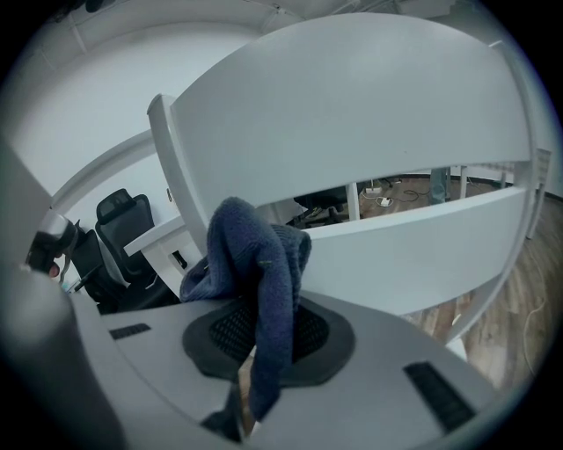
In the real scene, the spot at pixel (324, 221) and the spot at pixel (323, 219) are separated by 2 cm, point to point.
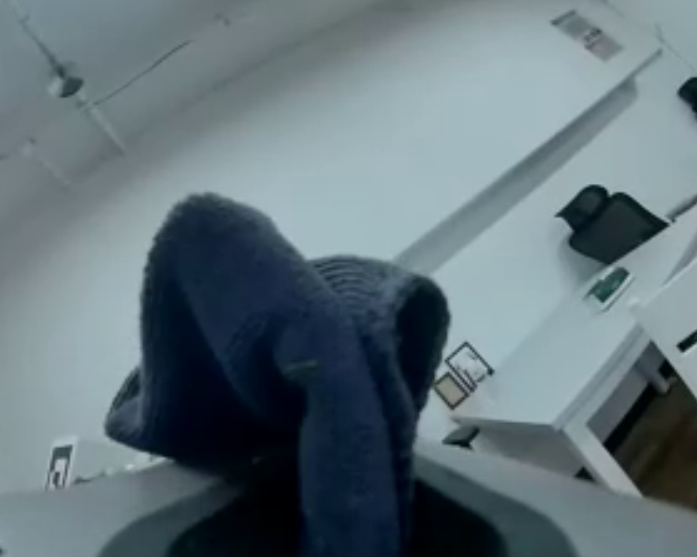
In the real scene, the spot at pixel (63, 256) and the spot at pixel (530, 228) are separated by 251 cm, point to point.
